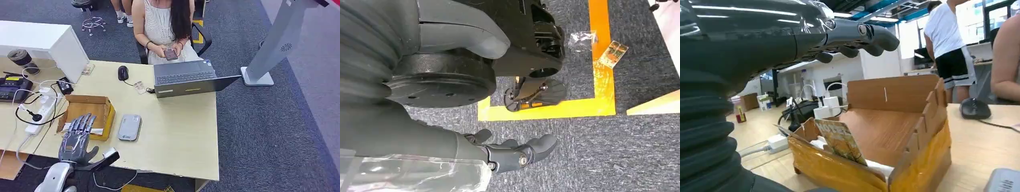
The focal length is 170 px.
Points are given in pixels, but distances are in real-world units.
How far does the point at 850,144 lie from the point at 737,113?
3.080 feet

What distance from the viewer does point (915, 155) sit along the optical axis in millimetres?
179

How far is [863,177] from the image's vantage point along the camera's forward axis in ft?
0.569

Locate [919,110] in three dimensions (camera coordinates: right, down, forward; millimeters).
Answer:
(104, 22, 266)

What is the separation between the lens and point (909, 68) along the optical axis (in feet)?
9.464

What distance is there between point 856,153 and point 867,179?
28 millimetres

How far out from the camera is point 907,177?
0.554 feet

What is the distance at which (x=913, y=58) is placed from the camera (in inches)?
114.28

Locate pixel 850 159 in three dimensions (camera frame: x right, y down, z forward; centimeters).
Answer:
(-0.3, 7.1, 19.3)

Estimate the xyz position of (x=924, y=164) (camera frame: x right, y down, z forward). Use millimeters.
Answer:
(80, 76, 193)

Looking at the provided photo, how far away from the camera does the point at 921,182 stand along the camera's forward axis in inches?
7.45

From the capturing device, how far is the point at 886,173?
0.155 meters

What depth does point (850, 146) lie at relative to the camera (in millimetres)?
178

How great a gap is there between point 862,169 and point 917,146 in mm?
63

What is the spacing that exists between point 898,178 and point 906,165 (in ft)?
0.053

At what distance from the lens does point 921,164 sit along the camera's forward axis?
189 mm
